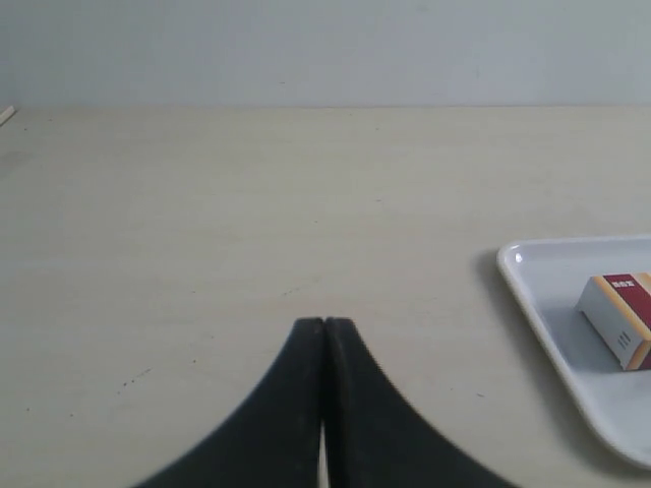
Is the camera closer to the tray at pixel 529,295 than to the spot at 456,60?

Yes

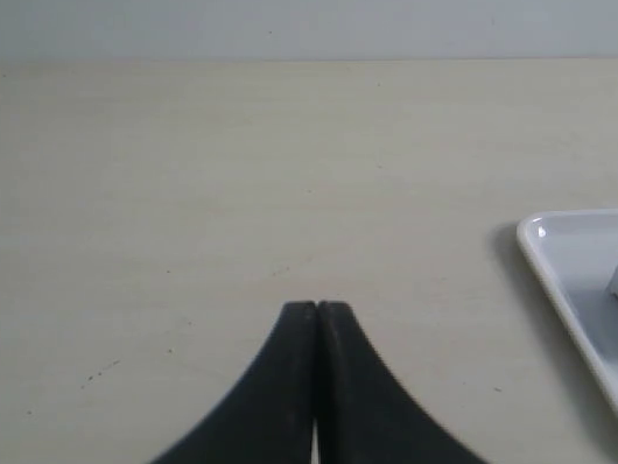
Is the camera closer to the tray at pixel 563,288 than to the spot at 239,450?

No

